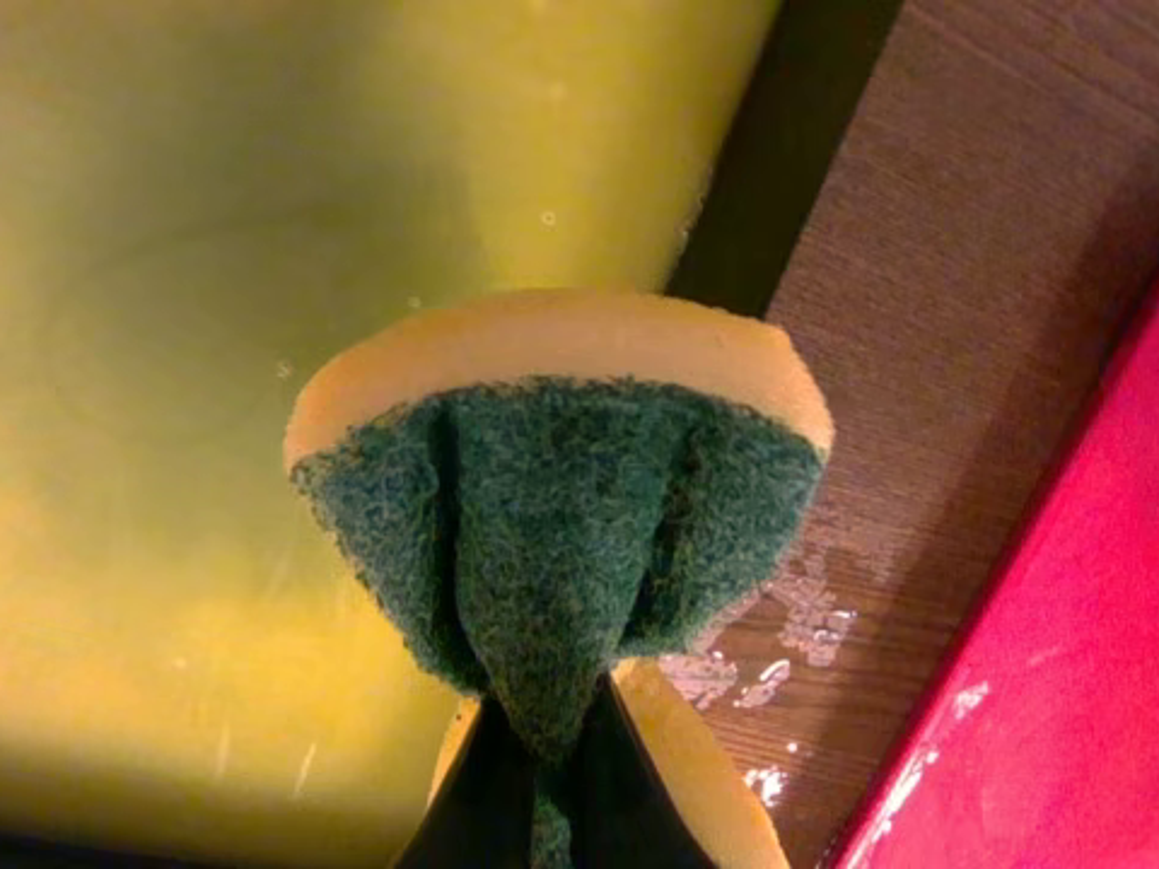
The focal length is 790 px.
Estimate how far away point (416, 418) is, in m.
0.07
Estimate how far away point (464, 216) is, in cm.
16.4
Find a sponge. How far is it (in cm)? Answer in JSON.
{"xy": [554, 447], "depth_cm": 6.8}
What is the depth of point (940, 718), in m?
0.23
